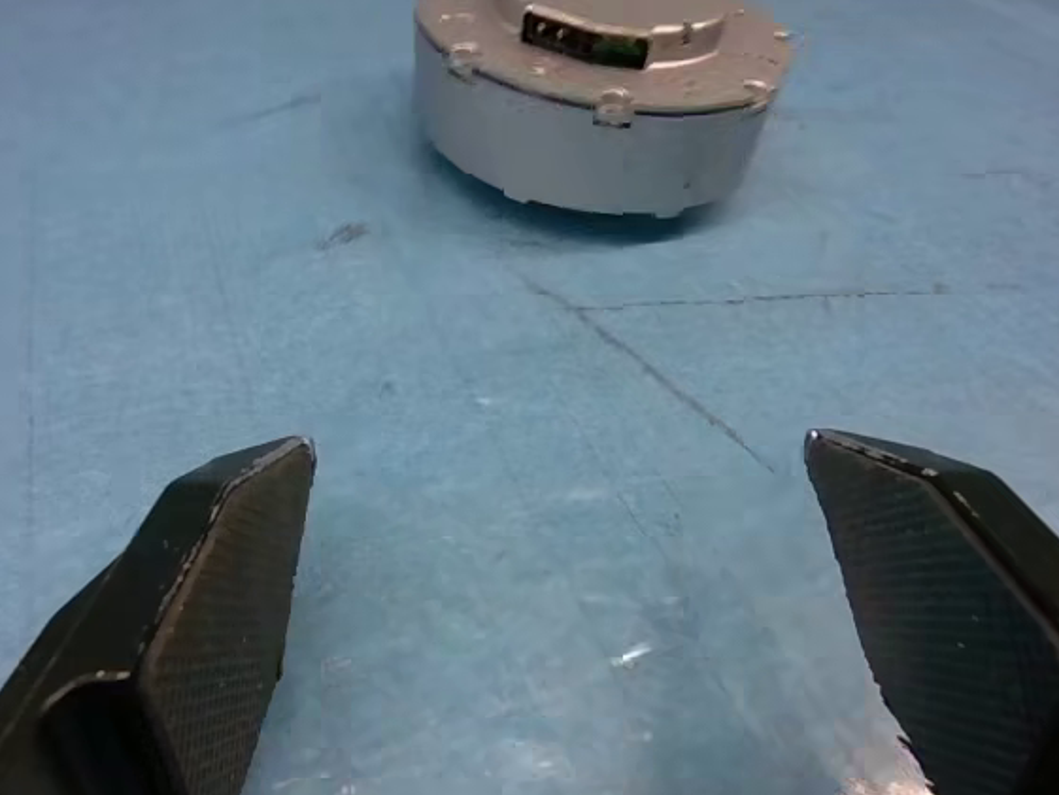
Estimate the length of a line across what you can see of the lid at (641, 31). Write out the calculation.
Real size ≈ 8.5 cm
Endpoints: (418, 8), (788, 47)
Size in pixels = √((788 − 418)² + (47 − 8)²) = 372 px
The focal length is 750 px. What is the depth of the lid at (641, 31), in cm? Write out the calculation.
Depth = focal length × real size / size in pixels = 750 × 8.5 / 372 = 17.1 cm
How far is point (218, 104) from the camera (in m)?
0.206
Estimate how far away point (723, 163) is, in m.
0.167
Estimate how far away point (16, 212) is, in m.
0.166
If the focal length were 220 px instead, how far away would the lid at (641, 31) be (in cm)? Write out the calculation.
Depth = focal length × real size / size in pixels = 220 × 8.5 / 372 = 5.0 cm
